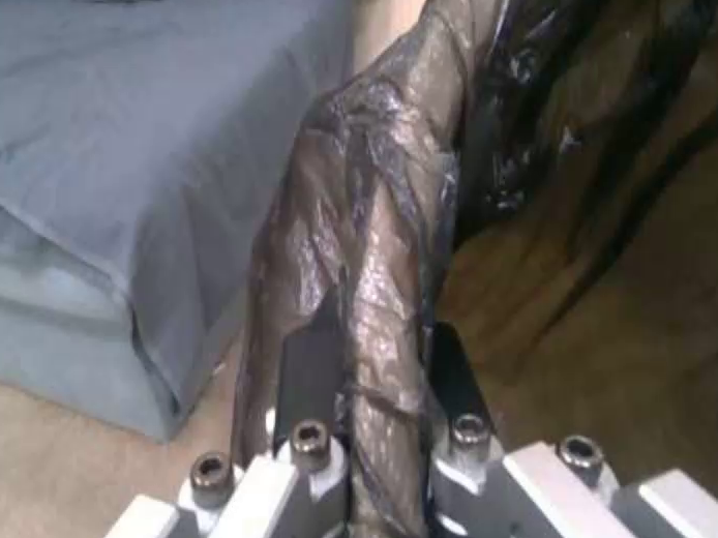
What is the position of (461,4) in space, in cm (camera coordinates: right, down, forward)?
(2.7, -5.3, 14.2)

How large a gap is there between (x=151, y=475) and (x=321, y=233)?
1.984 ft

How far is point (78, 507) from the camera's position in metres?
0.603

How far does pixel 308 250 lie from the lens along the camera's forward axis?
5.55 inches

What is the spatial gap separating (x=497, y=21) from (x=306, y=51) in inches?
30.09

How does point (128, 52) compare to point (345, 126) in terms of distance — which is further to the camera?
point (128, 52)

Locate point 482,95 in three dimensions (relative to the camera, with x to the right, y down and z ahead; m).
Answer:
(0.035, -0.037, 0.151)

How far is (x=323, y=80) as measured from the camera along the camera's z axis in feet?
3.044

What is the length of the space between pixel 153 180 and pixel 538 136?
43.7 cm

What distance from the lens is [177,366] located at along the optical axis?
0.533m

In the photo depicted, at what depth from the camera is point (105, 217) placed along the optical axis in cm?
47.7

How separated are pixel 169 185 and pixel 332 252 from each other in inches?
17.35

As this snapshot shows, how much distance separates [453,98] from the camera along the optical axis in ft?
0.435

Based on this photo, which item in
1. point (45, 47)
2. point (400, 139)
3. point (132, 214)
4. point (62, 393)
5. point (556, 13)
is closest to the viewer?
point (400, 139)

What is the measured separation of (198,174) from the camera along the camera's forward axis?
570mm

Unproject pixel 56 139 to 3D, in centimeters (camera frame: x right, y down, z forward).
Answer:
(-36.2, -11.7, 58.3)

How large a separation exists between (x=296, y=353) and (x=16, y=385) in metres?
0.792

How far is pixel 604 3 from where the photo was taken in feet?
0.553

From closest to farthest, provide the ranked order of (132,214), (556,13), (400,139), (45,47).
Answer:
(400,139) → (556,13) → (132,214) → (45,47)

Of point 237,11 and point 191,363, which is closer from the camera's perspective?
point 191,363

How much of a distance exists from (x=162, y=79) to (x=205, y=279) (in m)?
0.253

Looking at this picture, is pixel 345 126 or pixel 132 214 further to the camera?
pixel 132 214

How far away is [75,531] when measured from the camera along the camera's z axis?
581mm
